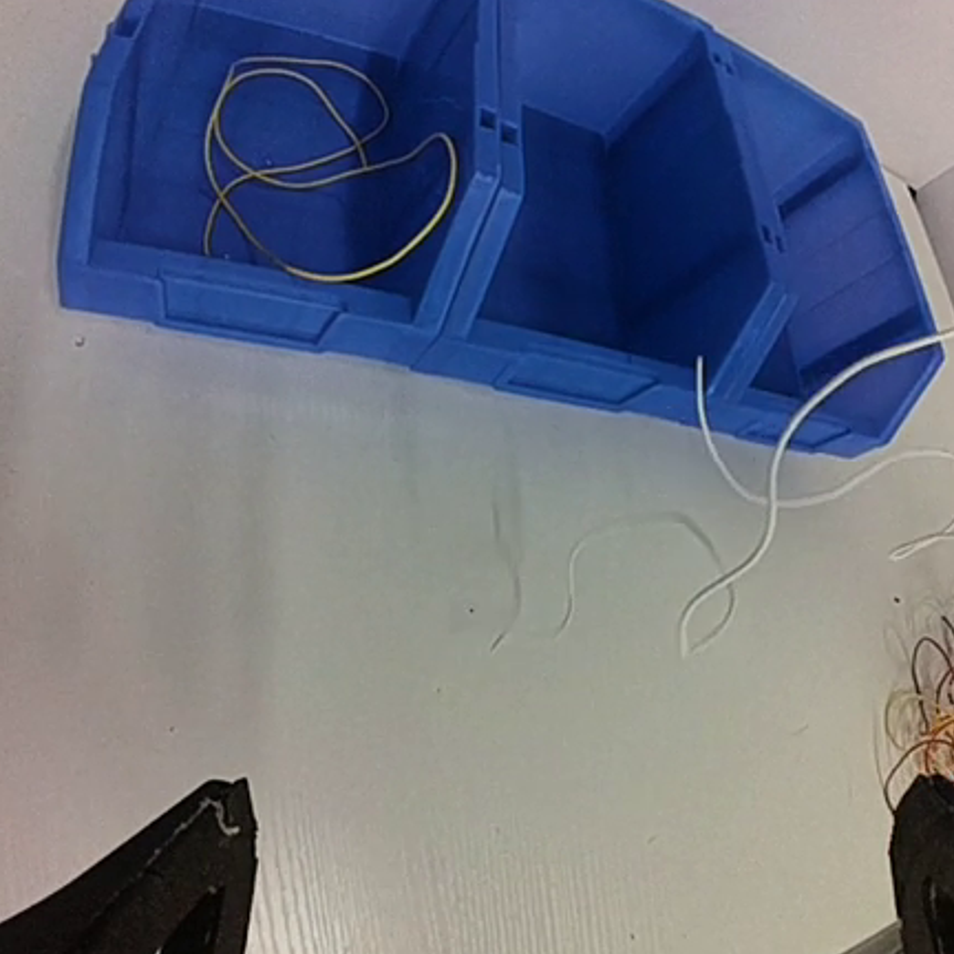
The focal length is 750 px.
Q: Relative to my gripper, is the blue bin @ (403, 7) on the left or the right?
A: left
